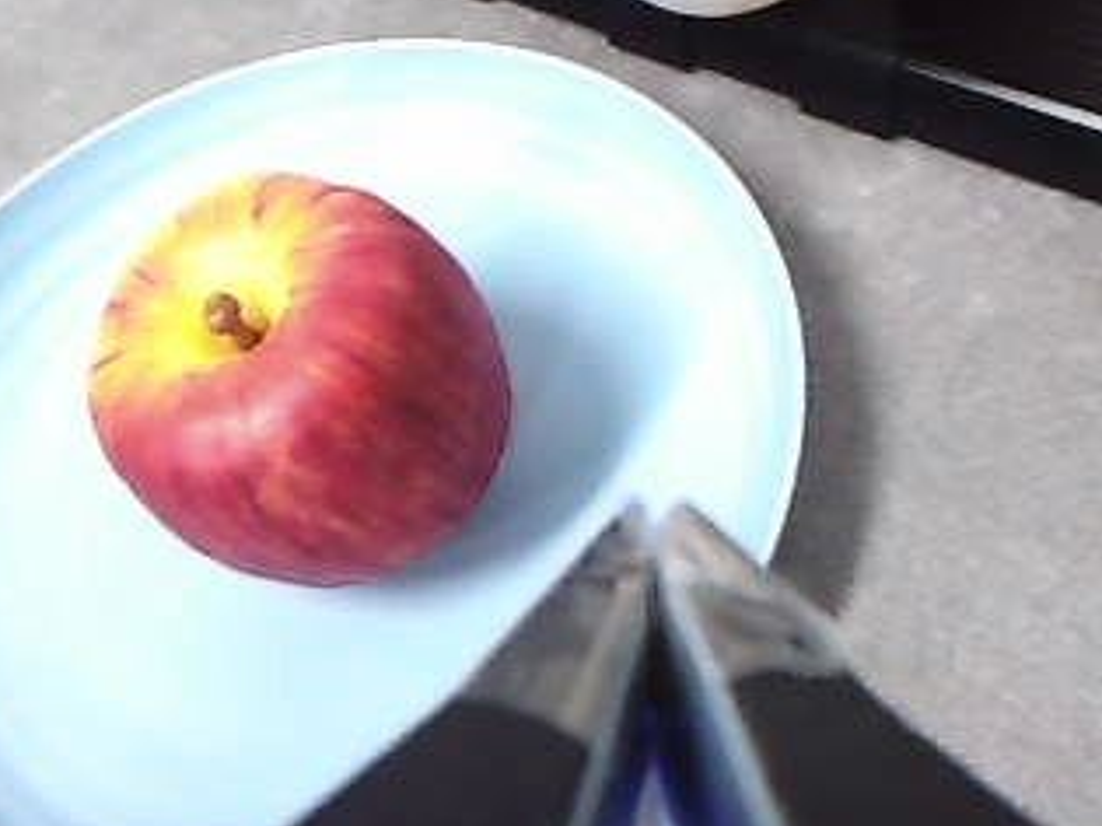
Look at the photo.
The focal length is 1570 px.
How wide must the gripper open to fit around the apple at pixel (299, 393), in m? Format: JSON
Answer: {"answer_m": 0.074}
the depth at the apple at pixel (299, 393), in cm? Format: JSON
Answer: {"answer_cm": 25.3}
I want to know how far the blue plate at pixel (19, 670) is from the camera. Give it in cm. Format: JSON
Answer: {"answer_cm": 29.8}
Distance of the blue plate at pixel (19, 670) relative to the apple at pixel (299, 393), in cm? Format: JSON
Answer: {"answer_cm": 9.6}
